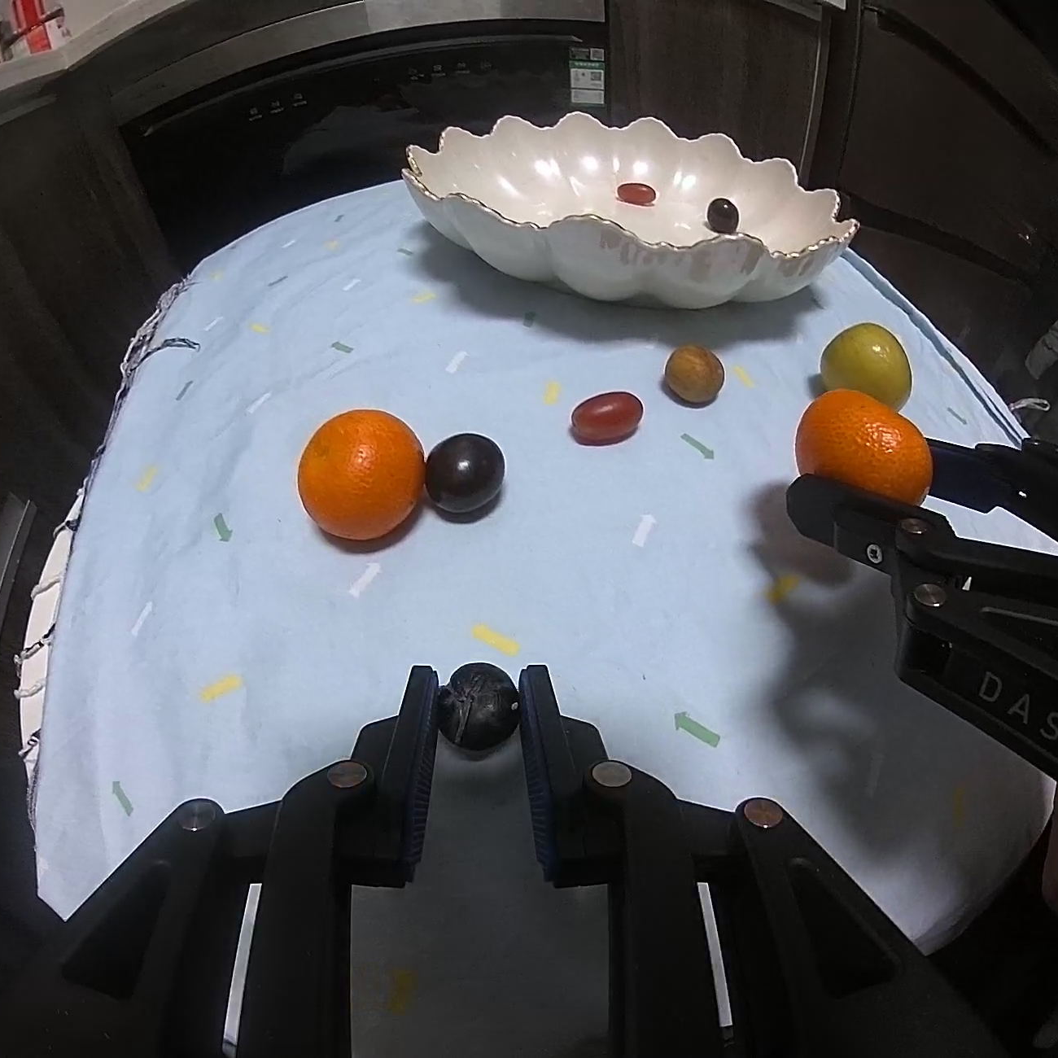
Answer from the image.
In this photo, of the white scalloped plate near (526, 196) and the red oval fruit near (607, 417), the one closer to the camera is the red oval fruit.
To grasp the dark fruit near (467, 465), the gripper must open about 2.6 centimetres.
A string stretched from the small dark round grape near (476, 703) to the white scalloped plate near (526, 196) would measure 36.2 centimetres.
